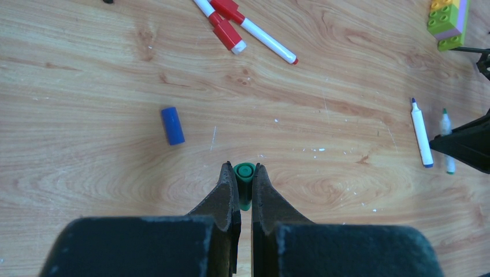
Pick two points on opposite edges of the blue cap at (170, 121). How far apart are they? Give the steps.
True size ~ 3.0 cm
Edge pixels: (167, 108), (177, 144)
Size in the image = sqrt((177 - 167)**2 + (144 - 108)**2) = 37 px
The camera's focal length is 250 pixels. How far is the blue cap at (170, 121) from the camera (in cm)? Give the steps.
Depth = focal length * true size / size in the image = 250 * 3.0 / 37 = 20.3 cm
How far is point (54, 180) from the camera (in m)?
0.172
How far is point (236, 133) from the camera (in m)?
0.238
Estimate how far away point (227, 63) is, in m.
0.235
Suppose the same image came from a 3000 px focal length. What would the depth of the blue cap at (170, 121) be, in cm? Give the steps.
Depth = focal length * true size / size in the image = 3000 * 3.0 / 37 = 243.2 cm
